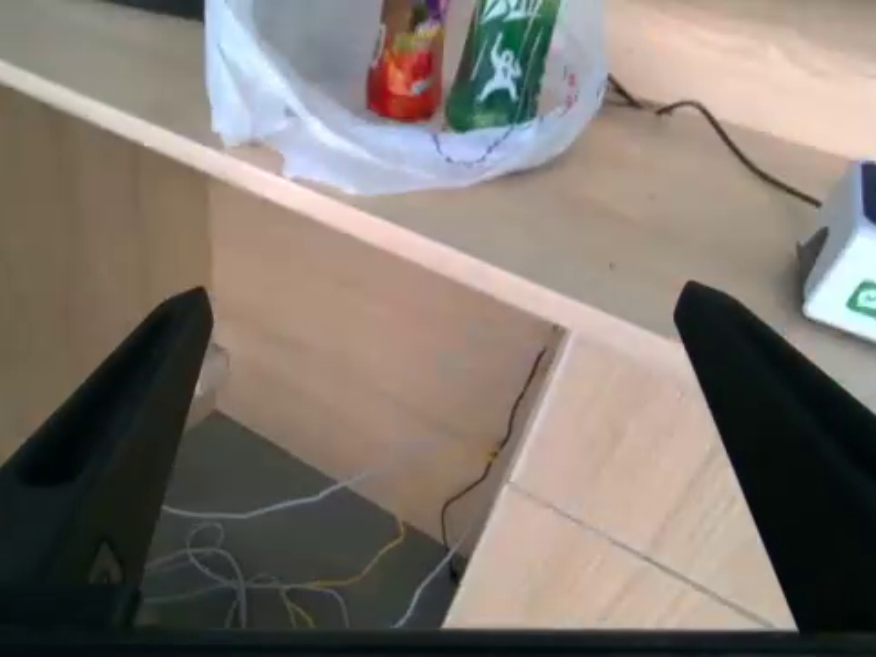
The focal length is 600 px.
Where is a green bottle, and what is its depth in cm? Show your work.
Position in the image: (493, 93)
Opposite edges: (461, 55), (543, 73)
Size in the image = sqrt((543 - 461)^2 + (73 - 55)^2) = 84 px
True size: about 5.9 cm
Depth = focal length * true size / size in the image = 600 * 5.9 / 84 = 42.1 cm
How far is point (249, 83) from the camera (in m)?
0.383
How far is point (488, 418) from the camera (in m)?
1.084
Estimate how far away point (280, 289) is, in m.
1.194
